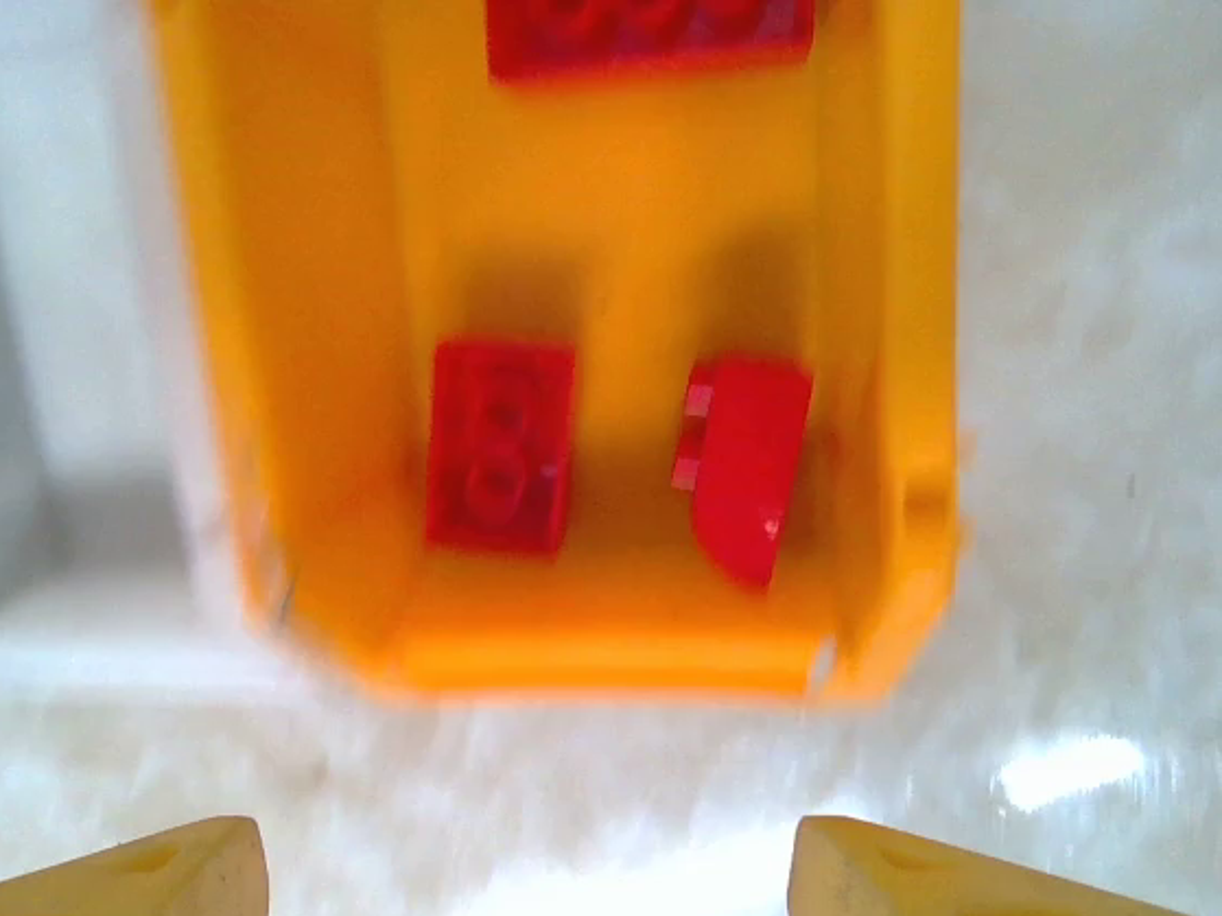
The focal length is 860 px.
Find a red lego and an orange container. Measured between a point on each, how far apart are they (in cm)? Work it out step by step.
Red lego: pixel (501, 416), depth ≈ 19.5 cm
Orange container: pixel (388, 202), depth ≈ 20.9 cm
Difference in the image plane ≈ 6.1 cm
Depth difference = 20.9 - 19.5 = 1.4 cm
Total distance = √(difference in the image plane² + depth difference²) = √(6.1² + 1.4²) = 6.3 cm
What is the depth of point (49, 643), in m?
0.218
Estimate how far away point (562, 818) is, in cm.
24.8
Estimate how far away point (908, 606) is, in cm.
13.9
